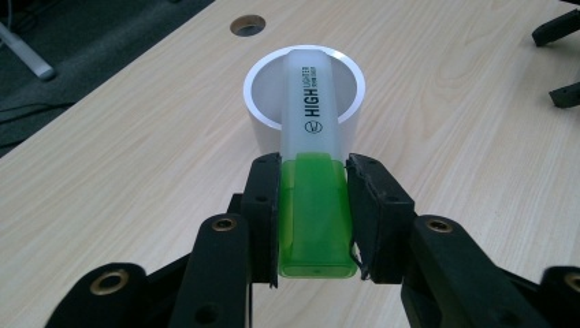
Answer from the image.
The distance between the lens and the green-capped highlighter at x=311, y=170 is 4.0 inches.
The distance between the lens and the point at x=487, y=77 is 13.1 inches.
The distance between the lens and the point at x=74, y=256 is 10.1 inches.
The distance between the lens and the point at x=428, y=134 is 11.7 inches.
The distance between the lens and the point at x=287, y=223 is 3.5 inches.
The distance between the lens and the point at x=47, y=53 is 60.7 inches.
Looking through the camera, the point at x=85, y=38 is about 62.4 inches away.
The green-capped highlighter at x=311, y=170 lies at a distance from the point at x=47, y=53 of about 79.2 inches.
